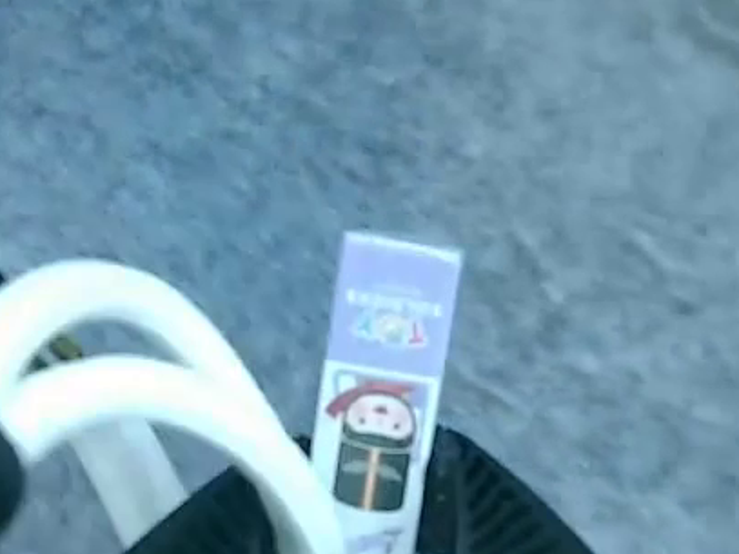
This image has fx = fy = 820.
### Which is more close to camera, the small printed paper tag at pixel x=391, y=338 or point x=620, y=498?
Should be the small printed paper tag at pixel x=391, y=338.

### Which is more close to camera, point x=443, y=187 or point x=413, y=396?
Should be point x=413, y=396.

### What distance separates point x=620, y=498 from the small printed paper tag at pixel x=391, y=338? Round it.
It's about 8cm.

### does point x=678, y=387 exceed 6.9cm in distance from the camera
Yes

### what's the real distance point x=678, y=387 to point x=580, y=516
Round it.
Roughly 3cm in a straight line.

